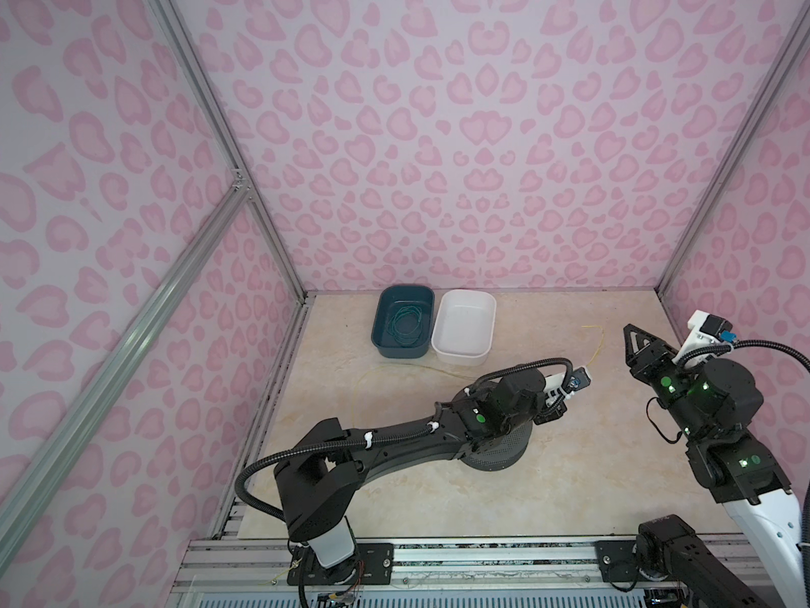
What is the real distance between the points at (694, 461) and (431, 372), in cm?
68.1
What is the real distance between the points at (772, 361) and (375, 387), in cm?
94.3
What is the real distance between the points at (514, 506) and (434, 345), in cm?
43.3
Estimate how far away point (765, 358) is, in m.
0.865
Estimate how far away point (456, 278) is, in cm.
123.5
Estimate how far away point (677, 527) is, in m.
0.663
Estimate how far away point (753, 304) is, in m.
0.903
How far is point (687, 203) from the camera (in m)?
1.025
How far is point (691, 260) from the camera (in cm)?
112.8
